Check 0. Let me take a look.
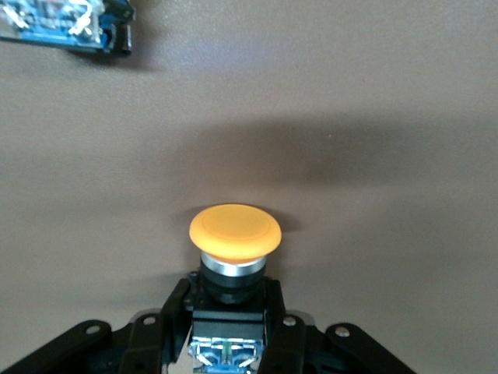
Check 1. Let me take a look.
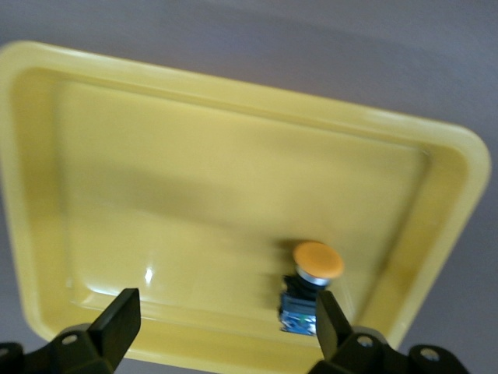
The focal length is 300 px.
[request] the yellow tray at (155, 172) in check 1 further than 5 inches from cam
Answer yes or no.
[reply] yes
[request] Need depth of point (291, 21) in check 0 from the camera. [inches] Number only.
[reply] 4.7
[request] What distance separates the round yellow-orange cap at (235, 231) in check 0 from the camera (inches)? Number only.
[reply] 4.8
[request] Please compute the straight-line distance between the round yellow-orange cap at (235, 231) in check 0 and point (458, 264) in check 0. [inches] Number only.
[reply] 4.7
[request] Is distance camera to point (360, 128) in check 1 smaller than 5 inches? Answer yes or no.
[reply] no
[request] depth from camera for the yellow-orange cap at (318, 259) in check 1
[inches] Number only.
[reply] 9.4
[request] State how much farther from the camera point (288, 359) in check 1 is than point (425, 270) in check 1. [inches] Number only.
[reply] 2.5
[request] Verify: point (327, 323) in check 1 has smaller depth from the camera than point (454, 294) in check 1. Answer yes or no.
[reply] yes
